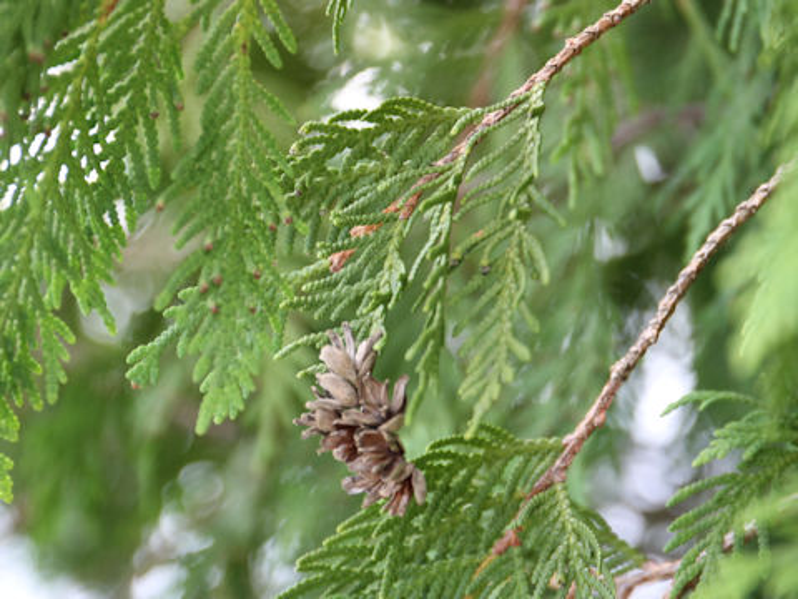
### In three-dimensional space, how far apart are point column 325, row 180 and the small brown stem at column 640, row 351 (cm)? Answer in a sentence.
The distance is about 4.8 cm.

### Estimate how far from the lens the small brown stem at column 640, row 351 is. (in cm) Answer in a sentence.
The small brown stem at column 640, row 351 sits about 18.3 cm away.

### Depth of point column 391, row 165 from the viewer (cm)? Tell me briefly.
Looks like 18.4 cm.

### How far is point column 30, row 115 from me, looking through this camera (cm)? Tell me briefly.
Maybe 17.2 cm.

